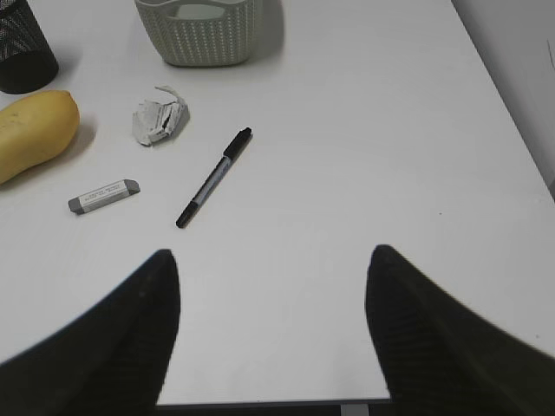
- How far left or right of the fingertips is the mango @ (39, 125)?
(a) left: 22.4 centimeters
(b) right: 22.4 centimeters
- a
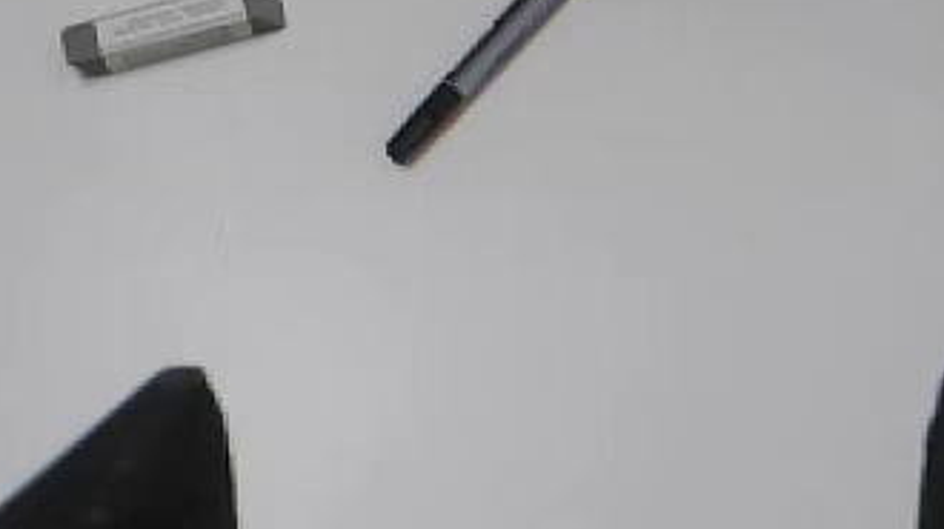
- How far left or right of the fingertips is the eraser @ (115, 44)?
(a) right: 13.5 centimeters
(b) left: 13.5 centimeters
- b
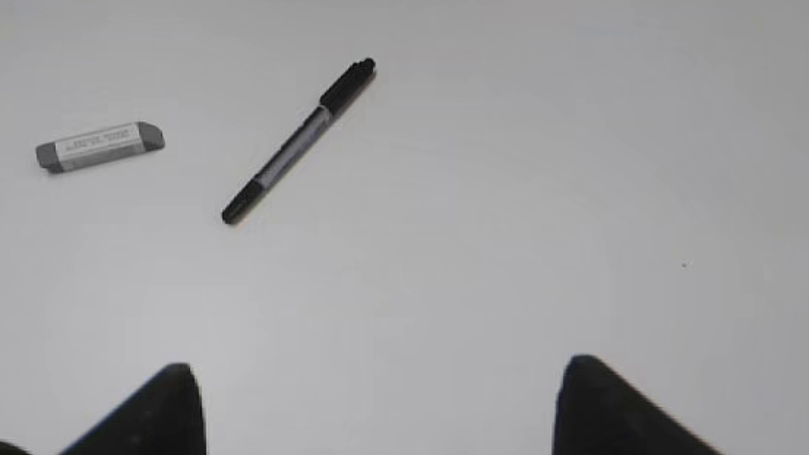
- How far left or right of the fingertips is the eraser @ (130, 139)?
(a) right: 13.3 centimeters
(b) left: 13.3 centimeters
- b
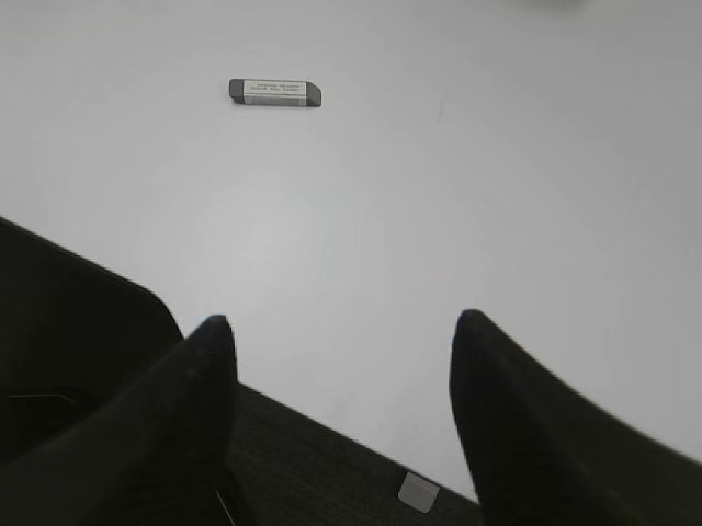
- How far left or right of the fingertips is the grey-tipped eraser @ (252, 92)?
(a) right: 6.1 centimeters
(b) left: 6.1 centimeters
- b
